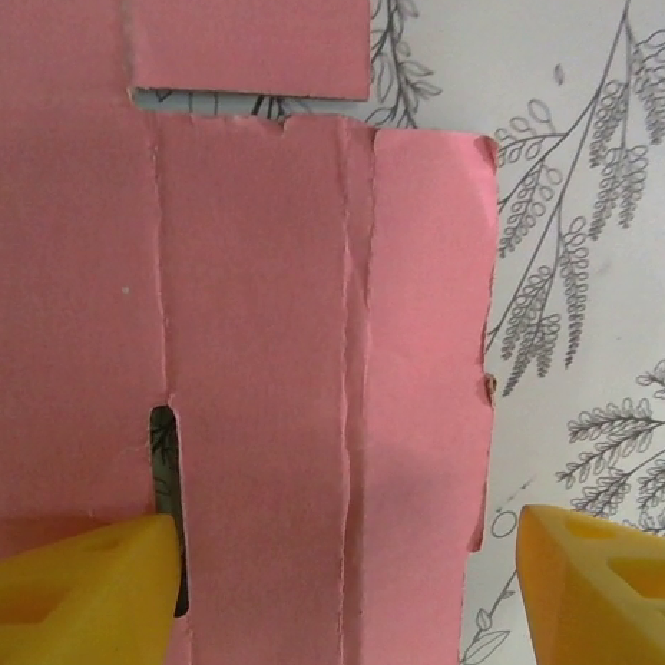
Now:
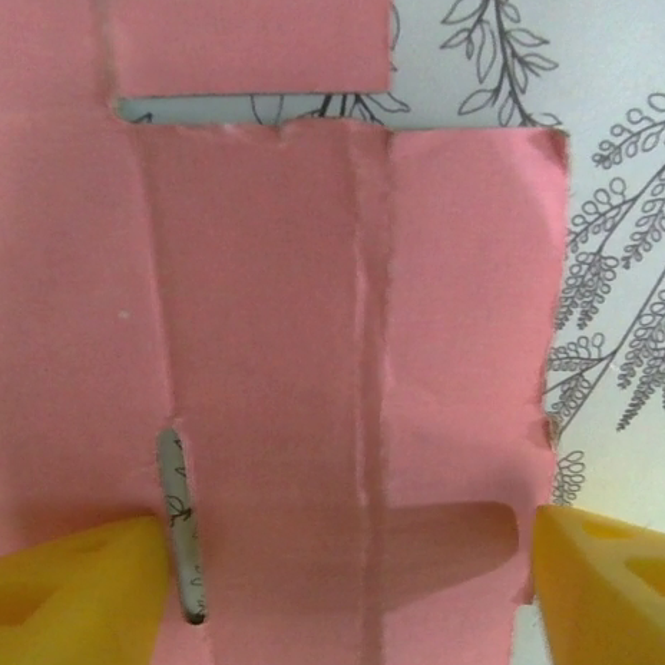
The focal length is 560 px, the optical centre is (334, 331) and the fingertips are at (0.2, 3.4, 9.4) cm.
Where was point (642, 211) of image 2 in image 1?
[512, 210]
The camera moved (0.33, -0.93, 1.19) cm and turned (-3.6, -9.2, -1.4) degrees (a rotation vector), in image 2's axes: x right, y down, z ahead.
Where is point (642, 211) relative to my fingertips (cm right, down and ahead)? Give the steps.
Match in image 1: (512, 210)
Lens distortion: small
Corrected for the turn = (512, 210) rotated by (3.6, 9.2, 1.4) degrees = (625, 169)
Disparity in y = 169 - 211 = -42 px
Pixels from centre = 169 - 331 = -162 px
Depth = (focal length · move down - pixels from centre · move ahead) / disparity = (560 · (-0.93) - (-162) · 1.19) / (-42) = (-520.8 - (-192.78)) / (-42) = -328.02 / (-42) = 7.8 cm
Right of the camera = (x - centre x) · depth / focal length = (642 - 334) · 7.8 / 560 = 4.3 cm
Down from the camera = (y - centre y) · depth / focal length = (211 - 331) · 7.8 / 560 = -1.7 cm
From the fingertips = (right, down, depth) - fingertips = (4.3, -1.7, 7.8) - (0.2, 3.4, 9.4) = (4.1, -5.1, -1.6) cm
Would closing now pinch that exact spot? no
